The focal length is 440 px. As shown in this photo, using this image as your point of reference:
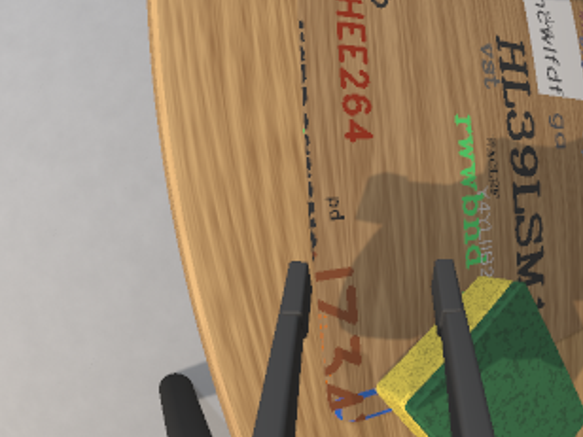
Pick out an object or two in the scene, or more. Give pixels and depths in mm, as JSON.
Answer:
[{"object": "sponge", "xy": [512, 384], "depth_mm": 157}]

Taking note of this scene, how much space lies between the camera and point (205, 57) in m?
0.144

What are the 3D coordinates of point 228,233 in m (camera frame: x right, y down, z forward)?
(-0.021, 0.005, 0.148)

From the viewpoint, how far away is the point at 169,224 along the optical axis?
104.8cm

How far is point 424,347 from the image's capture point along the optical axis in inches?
6.51

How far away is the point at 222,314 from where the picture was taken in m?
0.148

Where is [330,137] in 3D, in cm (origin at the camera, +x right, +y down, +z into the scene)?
(1.4, -3.0, 15.9)

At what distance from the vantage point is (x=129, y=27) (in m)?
0.993

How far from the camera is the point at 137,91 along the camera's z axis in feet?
3.314

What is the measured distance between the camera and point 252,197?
0.151 m

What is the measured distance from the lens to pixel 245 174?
15.0 cm
